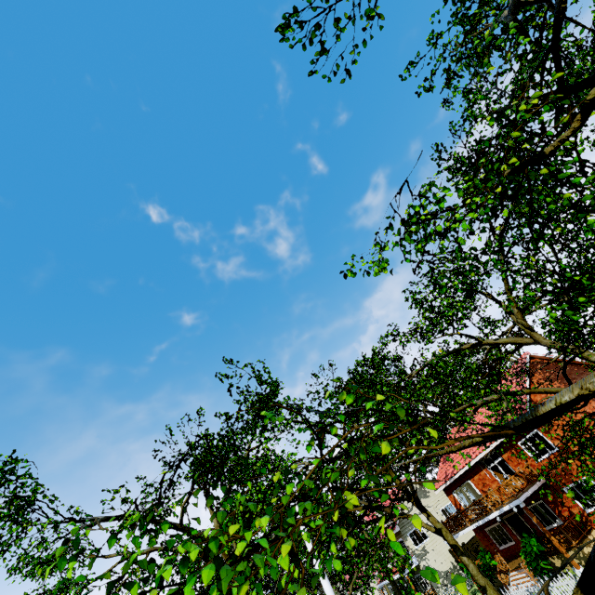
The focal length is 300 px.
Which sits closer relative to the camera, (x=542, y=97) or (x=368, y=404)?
(x=368, y=404)

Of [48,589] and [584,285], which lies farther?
[48,589]

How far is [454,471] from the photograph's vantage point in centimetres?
2492

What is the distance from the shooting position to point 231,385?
45.3ft

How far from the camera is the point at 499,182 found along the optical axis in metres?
4.94

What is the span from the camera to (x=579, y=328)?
27.5ft

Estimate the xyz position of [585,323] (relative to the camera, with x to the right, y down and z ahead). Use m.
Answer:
(8.62, 0.79, 8.91)

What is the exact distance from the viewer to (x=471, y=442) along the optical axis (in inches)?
108

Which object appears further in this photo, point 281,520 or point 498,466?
point 498,466

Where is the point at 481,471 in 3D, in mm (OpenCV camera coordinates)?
(14359, 13632, 23266)

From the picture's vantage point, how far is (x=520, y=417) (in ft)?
8.49

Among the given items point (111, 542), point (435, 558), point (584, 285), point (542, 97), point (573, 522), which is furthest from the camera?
point (435, 558)

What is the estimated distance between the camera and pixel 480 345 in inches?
563

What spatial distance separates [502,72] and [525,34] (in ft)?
8.76

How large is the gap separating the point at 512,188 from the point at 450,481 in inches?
1127

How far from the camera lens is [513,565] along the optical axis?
68.2ft

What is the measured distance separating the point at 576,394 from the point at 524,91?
482 centimetres

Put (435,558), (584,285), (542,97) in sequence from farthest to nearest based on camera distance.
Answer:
(435,558)
(584,285)
(542,97)

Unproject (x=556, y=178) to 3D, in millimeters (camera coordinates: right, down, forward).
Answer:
(4715, -2176, 5418)

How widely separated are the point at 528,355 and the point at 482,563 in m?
15.3

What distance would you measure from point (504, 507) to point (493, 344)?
12745mm

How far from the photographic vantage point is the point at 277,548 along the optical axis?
2471mm

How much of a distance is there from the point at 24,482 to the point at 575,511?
27.7 meters
